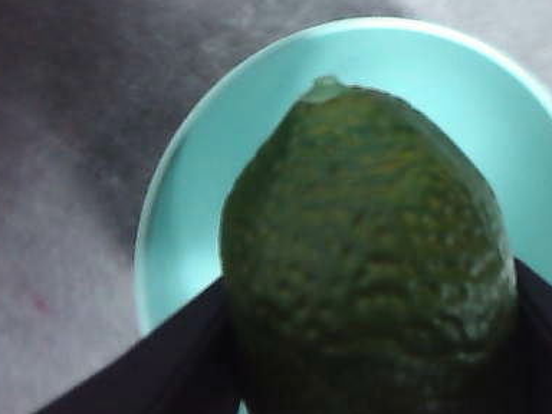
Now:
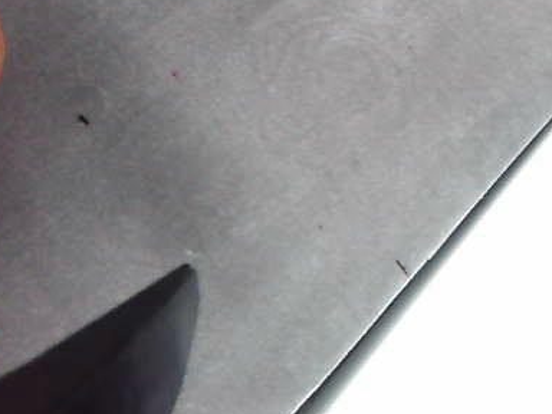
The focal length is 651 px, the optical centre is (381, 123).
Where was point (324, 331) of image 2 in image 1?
out of view
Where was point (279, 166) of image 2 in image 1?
hidden
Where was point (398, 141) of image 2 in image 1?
hidden
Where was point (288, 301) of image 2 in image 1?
out of view
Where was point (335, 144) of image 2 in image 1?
hidden
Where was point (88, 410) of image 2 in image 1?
on the gripper
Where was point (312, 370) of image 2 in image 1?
out of view
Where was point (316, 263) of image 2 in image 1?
out of view
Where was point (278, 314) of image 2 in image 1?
out of view
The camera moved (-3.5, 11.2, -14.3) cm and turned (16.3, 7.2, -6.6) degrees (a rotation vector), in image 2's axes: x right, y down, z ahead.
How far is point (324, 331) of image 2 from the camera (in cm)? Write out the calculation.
In image 1: out of view, so can't triangulate
Depth ≈ 29.5 cm
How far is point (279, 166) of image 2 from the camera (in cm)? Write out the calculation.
In image 1: hidden, so can't triangulate
Depth ≈ 30.7 cm
